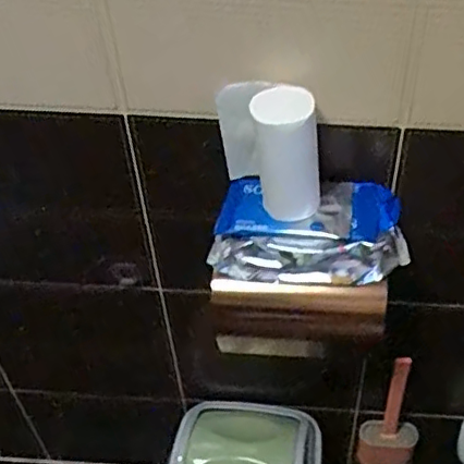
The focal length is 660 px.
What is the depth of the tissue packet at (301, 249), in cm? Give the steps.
Endpoints: (213, 232), (406, 240)
Actual span ≈ 21.8 cm
Span in pixels = √((406 - 213)² + (240 - 232)²) = 193 px
Distance = focal length × actual span / span in pixels = 660 × 21.8 / 193 = 74.5 cm
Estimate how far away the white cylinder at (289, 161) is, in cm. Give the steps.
Endpoints: (279, 84), (300, 220)
Actual span ≈ 14.2 cm
Span in pixels = √((300 - 279)² + (220 - 84)²) = 138 px
Distance = focal length × actual span / span in pixels = 660 × 14.2 / 138 = 67.9 cm
